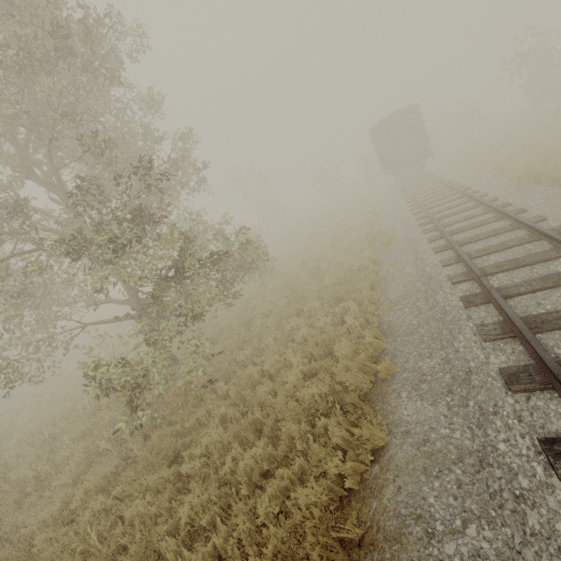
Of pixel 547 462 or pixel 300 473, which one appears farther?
pixel 300 473

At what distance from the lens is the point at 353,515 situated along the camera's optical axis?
3.53 m

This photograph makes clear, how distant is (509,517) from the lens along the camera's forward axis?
2504 millimetres

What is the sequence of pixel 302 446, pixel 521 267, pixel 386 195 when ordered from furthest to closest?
1. pixel 386 195
2. pixel 521 267
3. pixel 302 446

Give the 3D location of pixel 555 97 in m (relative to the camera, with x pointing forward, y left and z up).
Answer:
(22.47, -22.01, 14.64)

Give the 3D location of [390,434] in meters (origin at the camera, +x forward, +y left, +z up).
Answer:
(3.87, -1.52, -2.12)

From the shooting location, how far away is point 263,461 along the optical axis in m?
4.82

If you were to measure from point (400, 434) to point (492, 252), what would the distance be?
508 centimetres

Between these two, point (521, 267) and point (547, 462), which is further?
point (521, 267)

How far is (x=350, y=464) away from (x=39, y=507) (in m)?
7.16

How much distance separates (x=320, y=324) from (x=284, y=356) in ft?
4.37

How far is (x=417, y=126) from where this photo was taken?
19.9 metres

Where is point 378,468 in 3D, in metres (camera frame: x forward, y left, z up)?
(3.67, -1.28, -2.46)

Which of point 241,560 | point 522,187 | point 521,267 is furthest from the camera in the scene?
point 522,187

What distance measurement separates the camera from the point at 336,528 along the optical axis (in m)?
3.55

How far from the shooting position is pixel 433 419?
3.70 meters

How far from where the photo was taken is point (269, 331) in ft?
29.9

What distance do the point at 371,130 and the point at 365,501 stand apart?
74.8 feet

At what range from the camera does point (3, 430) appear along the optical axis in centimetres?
1073

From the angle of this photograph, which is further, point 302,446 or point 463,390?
point 302,446

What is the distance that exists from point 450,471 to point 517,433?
2.64ft

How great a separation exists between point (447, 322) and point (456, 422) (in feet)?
6.93

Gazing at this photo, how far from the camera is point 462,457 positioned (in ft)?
10.3
